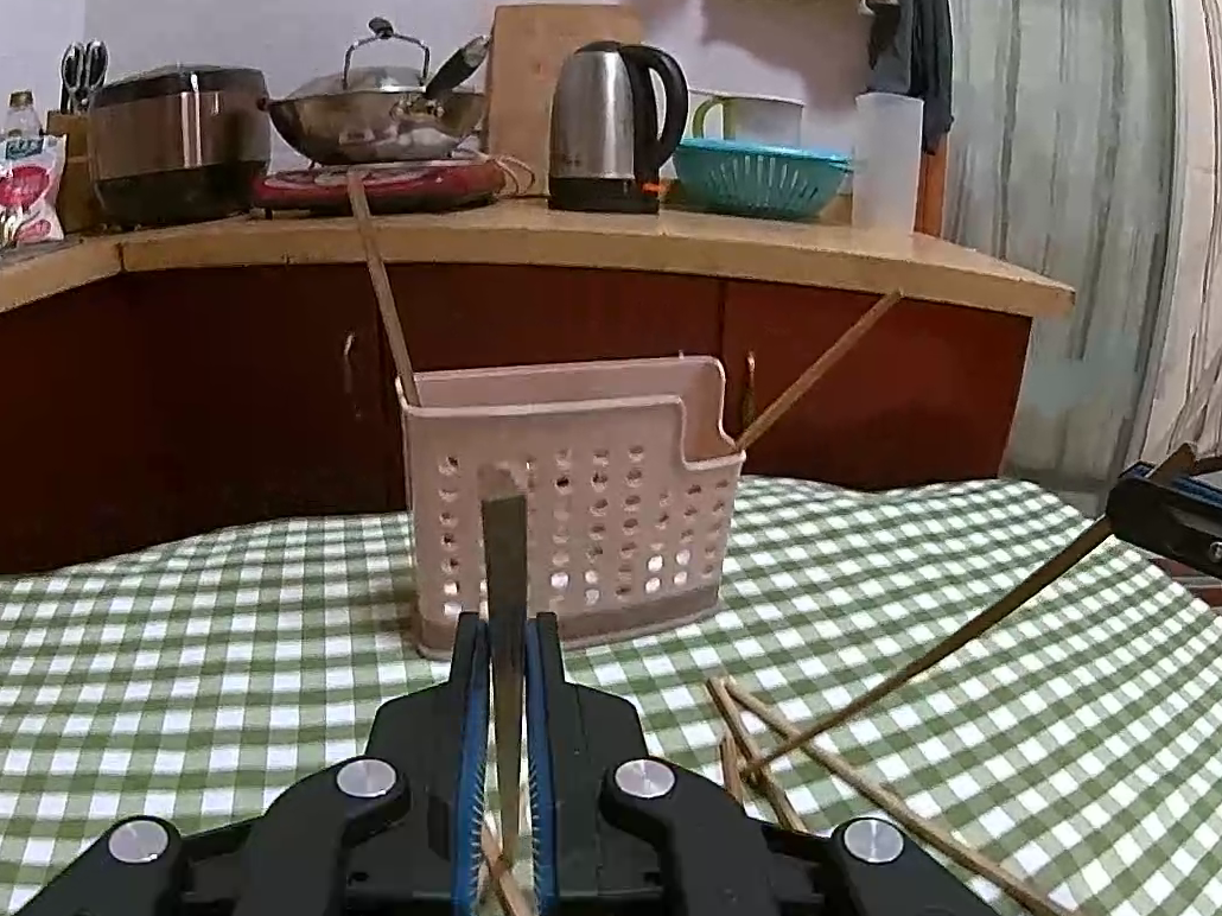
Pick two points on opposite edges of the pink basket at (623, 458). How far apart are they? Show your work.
True size ≈ 15.4 cm
Edges: (568, 364), (585, 641)
Size in the image = √((585 − 568)² + (641 − 364)²) = 278 px
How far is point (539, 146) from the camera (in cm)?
114.2
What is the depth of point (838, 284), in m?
0.66
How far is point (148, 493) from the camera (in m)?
0.91
